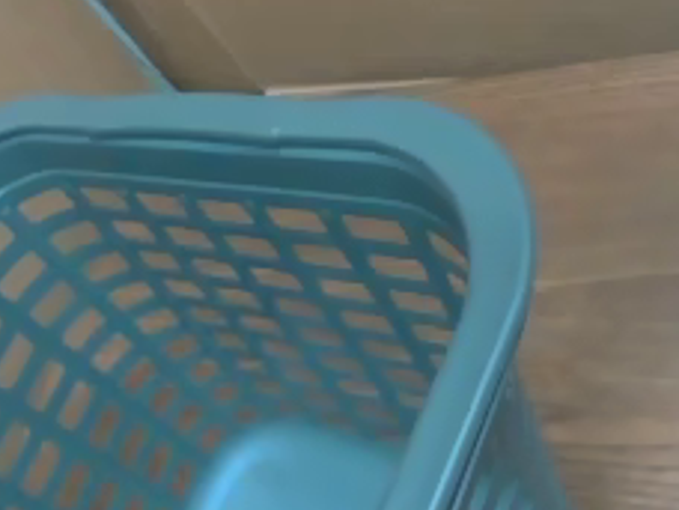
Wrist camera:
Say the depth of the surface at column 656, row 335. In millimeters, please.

Somewhere near 531 millimeters.

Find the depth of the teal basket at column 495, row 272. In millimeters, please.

Its depth is about 254 millimeters.

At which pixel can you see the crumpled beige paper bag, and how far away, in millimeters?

There isn't a crumpled beige paper bag in this view.

